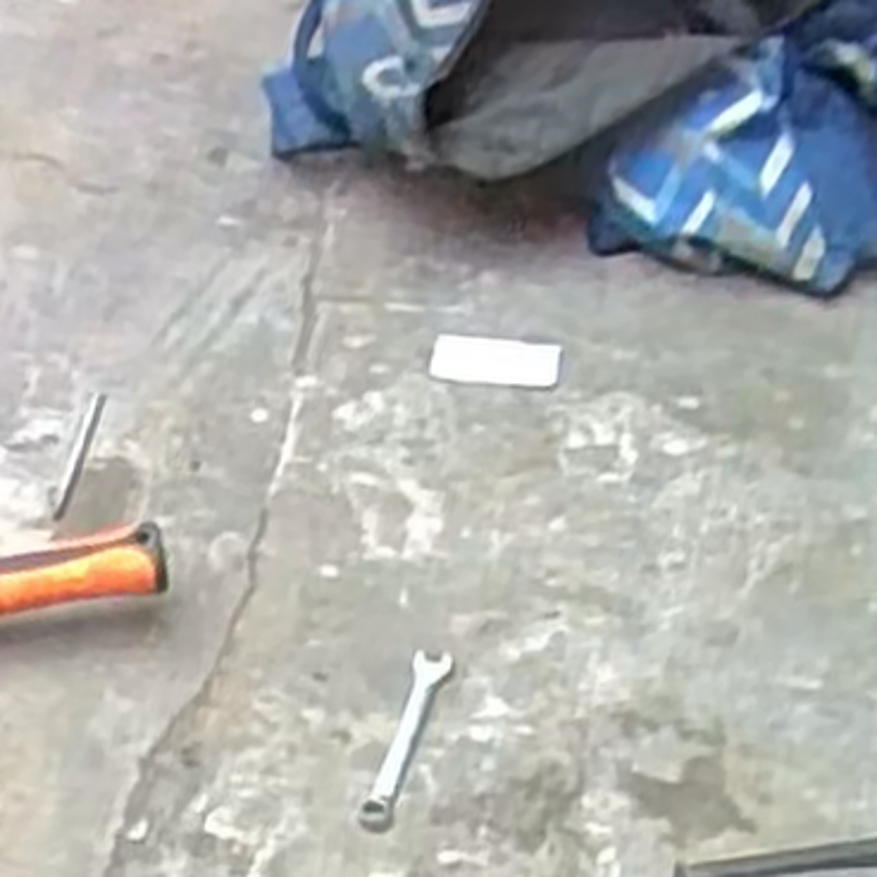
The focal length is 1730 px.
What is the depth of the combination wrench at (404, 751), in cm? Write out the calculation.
Edge pixels: (437, 654), (374, 832)
Actual size across the view ≈ 10.1 cm
Apparent size = √((437 - 374)² + (832 - 654)²) = 189 px
Depth = focal length × actual size / apparent size = 1730 × 10.1 / 189 = 92.4 cm
